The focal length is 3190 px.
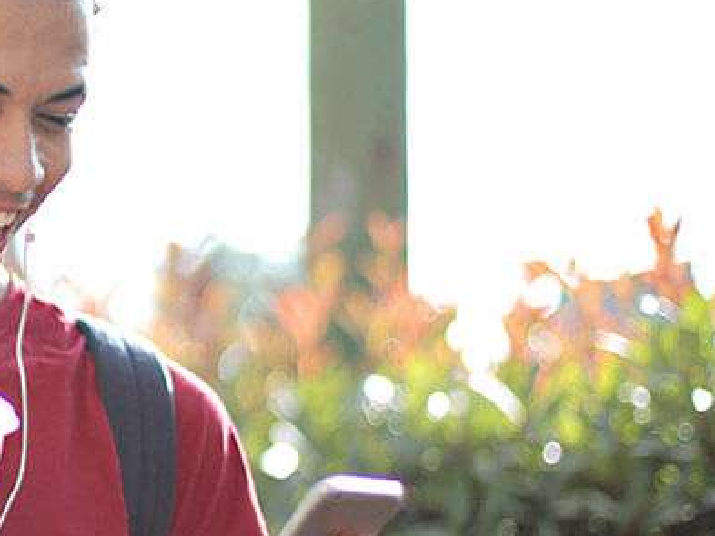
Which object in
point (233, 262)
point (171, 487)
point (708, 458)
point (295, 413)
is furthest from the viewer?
point (233, 262)

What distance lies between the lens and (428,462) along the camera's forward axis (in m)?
5.83

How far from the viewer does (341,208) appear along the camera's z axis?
27.3 feet

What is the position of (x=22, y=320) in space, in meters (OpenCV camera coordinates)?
(-0.30, 0.05, 2.86)

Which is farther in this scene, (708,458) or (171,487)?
(708,458)

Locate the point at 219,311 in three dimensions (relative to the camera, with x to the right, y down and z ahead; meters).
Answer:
(-0.31, 0.10, 7.22)

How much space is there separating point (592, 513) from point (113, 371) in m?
2.57

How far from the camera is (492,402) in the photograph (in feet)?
19.2

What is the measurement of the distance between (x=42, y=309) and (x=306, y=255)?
5.05m

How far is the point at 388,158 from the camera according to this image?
842 cm

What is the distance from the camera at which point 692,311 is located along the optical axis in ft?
17.8

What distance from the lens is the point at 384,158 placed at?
27.6 ft

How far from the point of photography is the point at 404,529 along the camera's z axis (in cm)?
572

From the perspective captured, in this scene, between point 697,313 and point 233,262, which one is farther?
point 233,262

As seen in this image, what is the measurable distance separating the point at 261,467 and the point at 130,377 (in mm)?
3359

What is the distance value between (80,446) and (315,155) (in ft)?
18.3

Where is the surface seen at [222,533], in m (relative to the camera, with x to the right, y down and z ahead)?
(-0.12, 0.24, 2.93)

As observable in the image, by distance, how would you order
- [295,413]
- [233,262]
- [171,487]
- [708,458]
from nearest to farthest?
[171,487] < [708,458] < [295,413] < [233,262]

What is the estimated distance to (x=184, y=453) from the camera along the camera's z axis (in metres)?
2.94

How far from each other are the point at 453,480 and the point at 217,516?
2.83 metres

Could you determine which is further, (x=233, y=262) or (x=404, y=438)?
(x=233, y=262)

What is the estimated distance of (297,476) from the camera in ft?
20.4

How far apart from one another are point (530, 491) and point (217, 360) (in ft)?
4.91
